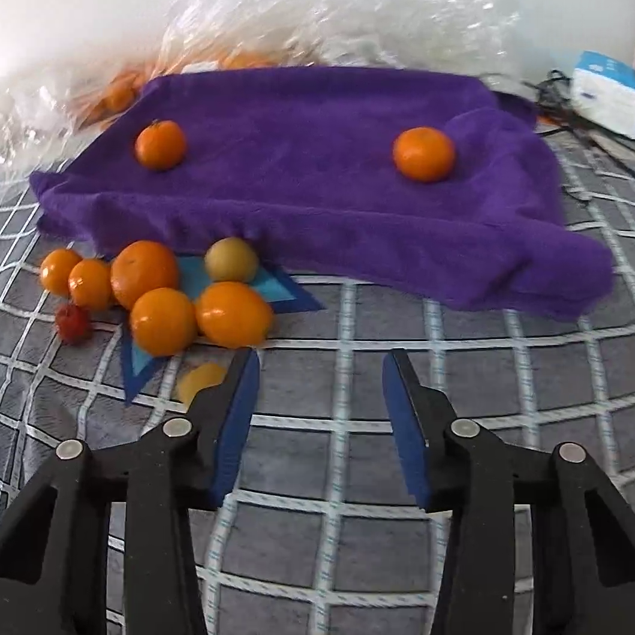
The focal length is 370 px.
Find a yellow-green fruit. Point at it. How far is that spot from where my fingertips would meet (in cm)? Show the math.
Where the fingertips would meet: pixel (323, 365), depth ≈ 12.9 cm
Yellow-green fruit: pixel (231, 259), depth ≈ 18.7 cm
Forward = object depth - fingertip depth = 18.7 - 12.9 = 5.8 cm
Right of the fingertips ≈ -4.7 cm
Down from the fingertips ≈ -3.8 cm
Distance = √(forward² + right² + down²) = √(5.8² + (-4.7)² + (-3.8)²) = 8.4 cm
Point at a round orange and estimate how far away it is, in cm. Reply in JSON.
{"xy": [425, 154], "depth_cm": 22.1}
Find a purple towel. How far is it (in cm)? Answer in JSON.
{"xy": [288, 168], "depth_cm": 25.8}
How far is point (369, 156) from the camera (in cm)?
25.9
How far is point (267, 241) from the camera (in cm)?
19.3
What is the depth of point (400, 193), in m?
0.228
